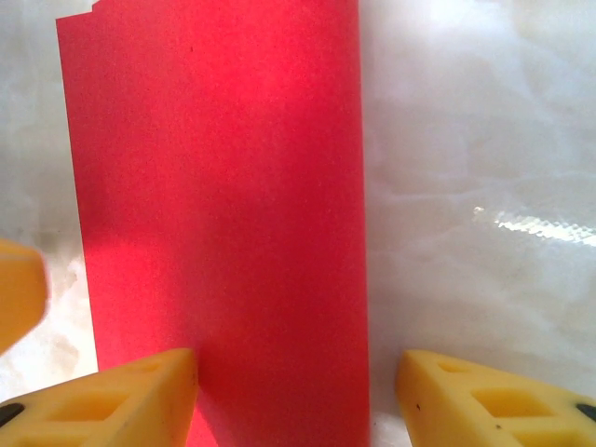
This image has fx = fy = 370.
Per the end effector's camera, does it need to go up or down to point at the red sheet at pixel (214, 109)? Up
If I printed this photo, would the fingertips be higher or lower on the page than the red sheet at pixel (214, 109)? Lower
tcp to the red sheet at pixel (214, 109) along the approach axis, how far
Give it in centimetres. 2.5 cm
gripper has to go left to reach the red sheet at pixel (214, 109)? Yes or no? Yes
